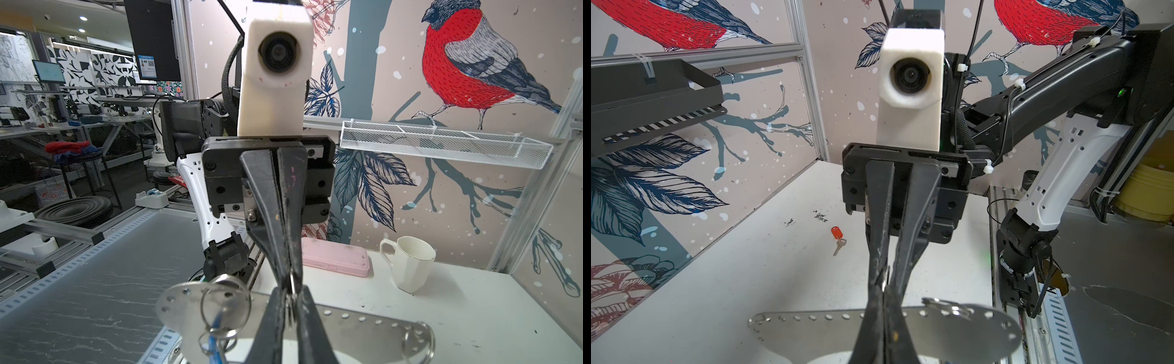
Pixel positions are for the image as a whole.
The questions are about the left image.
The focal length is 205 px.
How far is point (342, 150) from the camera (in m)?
0.647
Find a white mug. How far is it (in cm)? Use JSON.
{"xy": [410, 264], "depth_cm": 48.4}
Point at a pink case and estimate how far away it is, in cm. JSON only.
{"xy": [334, 260], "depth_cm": 57.2}
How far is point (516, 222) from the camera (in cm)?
59.4
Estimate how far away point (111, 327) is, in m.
0.412
